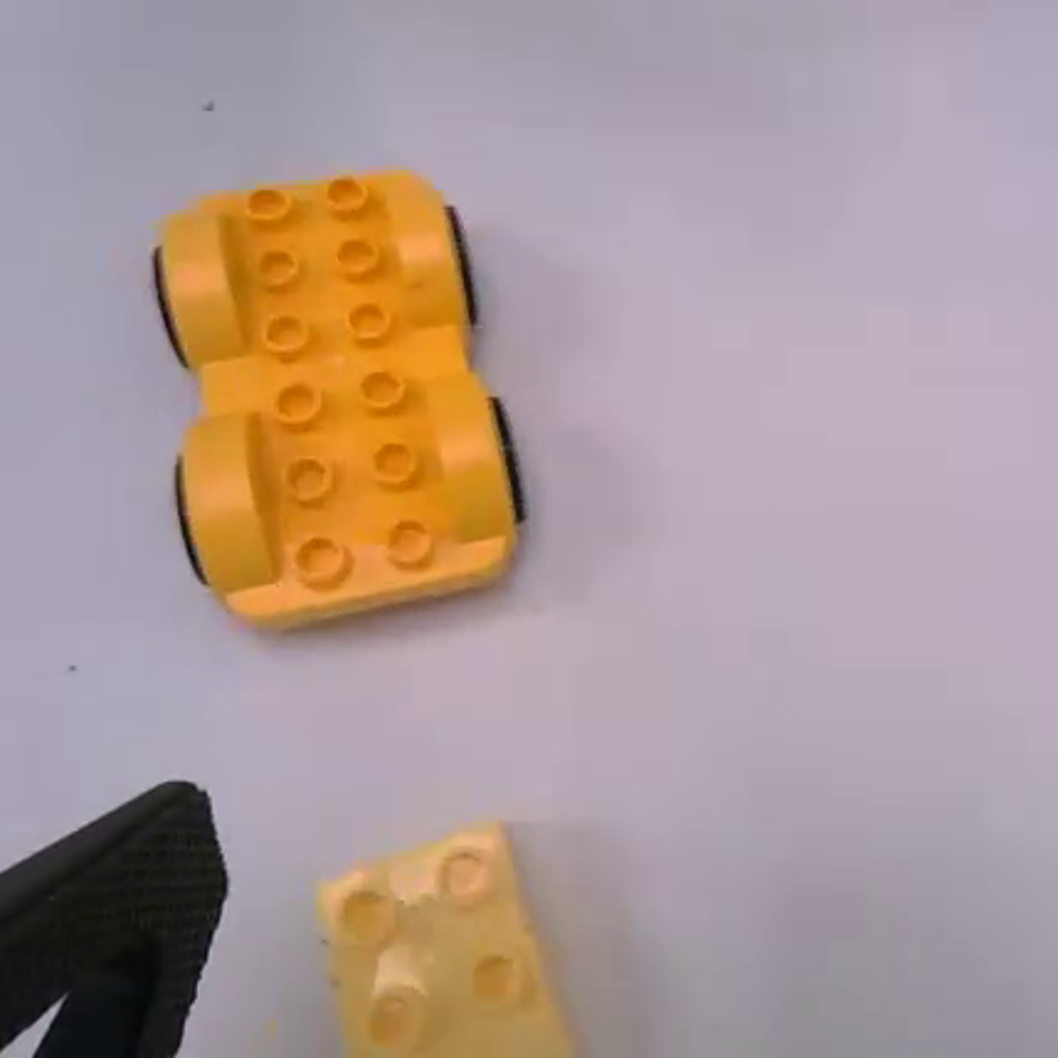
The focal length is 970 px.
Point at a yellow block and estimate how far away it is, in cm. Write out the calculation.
Location: (437, 970)
Edge pixels: (339, 999), (534, 937)
Span in pixels = √((534 − 339)² + (999 − 937)²) = 205 px
Real span ≈ 3.1 cm
Distance = focal length × real span / span in pixels = 970 × 3.1 / 205 = 14.7 cm
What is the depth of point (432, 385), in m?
0.187
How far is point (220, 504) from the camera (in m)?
0.168
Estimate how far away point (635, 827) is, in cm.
18.5
